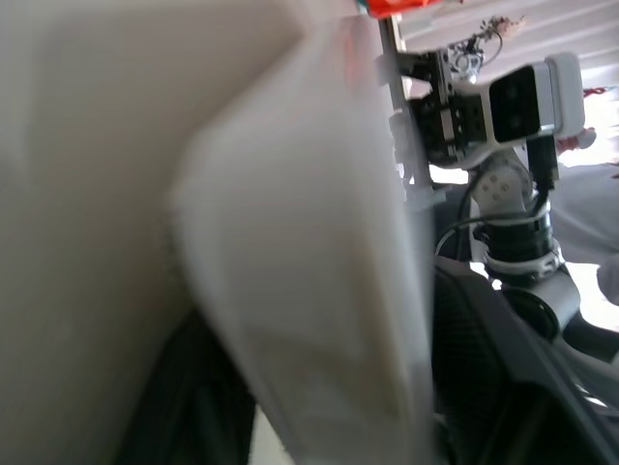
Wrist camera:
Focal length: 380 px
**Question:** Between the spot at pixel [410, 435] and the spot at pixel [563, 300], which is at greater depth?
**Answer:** The spot at pixel [563, 300]

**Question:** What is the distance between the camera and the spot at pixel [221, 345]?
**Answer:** 65 mm

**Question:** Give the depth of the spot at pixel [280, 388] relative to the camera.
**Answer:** 67 mm

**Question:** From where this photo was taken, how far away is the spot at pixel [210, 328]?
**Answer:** 65 mm

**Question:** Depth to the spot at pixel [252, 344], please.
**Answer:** 65 mm

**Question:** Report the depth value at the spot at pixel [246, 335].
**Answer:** 65 mm

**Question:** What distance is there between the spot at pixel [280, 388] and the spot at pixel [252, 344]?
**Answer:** 10 mm

